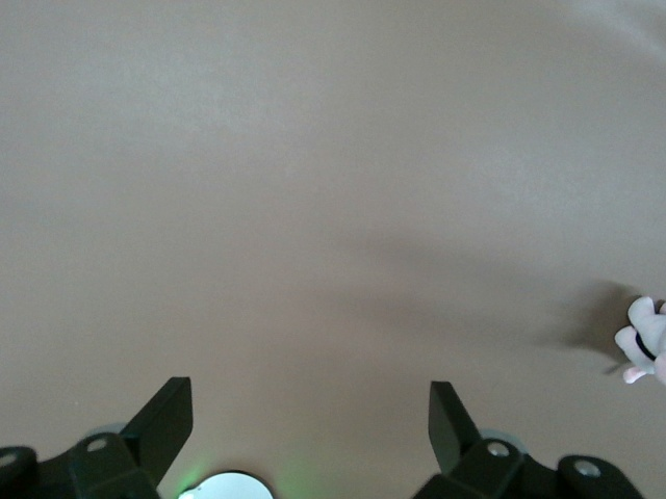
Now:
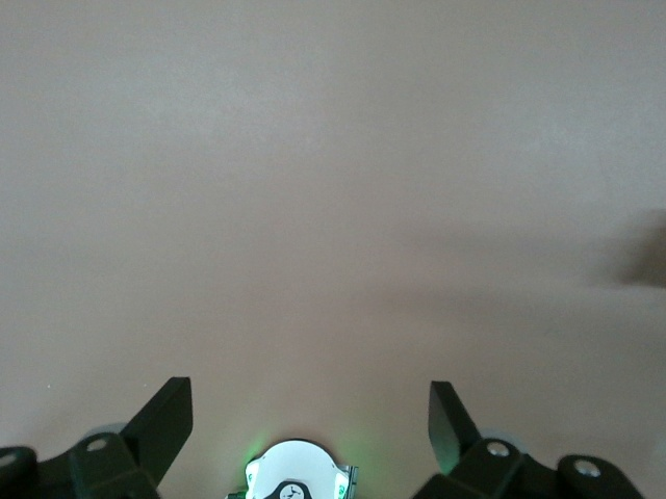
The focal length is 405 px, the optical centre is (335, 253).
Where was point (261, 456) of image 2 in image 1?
[196, 487]
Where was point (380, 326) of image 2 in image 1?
[336, 364]
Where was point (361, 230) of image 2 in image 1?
[330, 267]
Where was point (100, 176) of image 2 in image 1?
[54, 174]
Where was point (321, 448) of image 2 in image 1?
[260, 482]
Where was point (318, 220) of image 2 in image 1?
[287, 252]
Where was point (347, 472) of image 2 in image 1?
out of view
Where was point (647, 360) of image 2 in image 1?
[580, 417]
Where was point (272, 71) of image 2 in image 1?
[259, 94]
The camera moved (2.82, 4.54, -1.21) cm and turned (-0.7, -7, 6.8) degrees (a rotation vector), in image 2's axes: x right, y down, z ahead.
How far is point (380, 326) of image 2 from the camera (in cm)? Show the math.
Match in image 1: (336, 364)
Lens distortion: small
Without the rotation = (336, 364) rotated by (0.7, 7, -6.8) degrees = (399, 356)
Shift in y = 356 - 326 = 30 px
Pixels from centre = 356 - 253 = 103 px
Depth = (focal length * move down - pixels from centre * move ahead) / shift = (405 * 4.54 - 103 * (-1.21)) / 30 = (1838.7 - (-124.63)) / 30 = 1963.33 / 30 = 65.4 cm
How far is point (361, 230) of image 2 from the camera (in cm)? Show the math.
Match in image 1: (330, 267)
Lens distortion: small
Without the rotation = (330, 267) rotated by (0.7, 7, -6.8) degrees = (381, 260)
Shift in y = 260 - 230 = 30 px
Pixels from centre = 260 - 253 = 7 px
Depth = (focal length * move down - pixels from centre * move ahead) / shift = (405 * 4.54 - 7 * (-1.21)) / 30 = (1838.7 - (-8.47)) / 30 = 1847.17 / 30 = 61.6 cm
